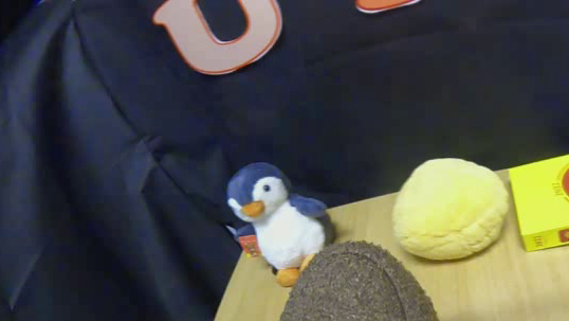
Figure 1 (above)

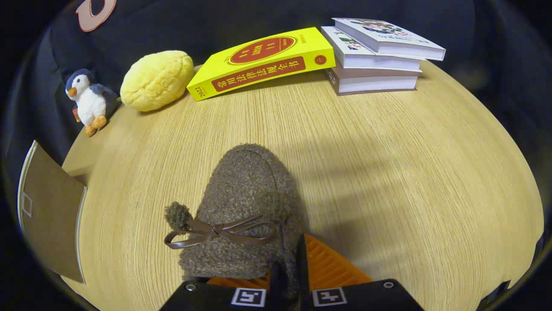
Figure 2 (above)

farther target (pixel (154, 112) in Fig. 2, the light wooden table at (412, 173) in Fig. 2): pixel (154, 112) in Fig. 2
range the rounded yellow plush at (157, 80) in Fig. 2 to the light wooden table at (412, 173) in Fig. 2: 441 mm
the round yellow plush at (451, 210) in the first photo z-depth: 398 mm
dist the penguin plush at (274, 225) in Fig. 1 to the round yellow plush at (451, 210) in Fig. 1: 288 mm
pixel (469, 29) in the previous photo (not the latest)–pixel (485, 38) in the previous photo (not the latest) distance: 35 mm
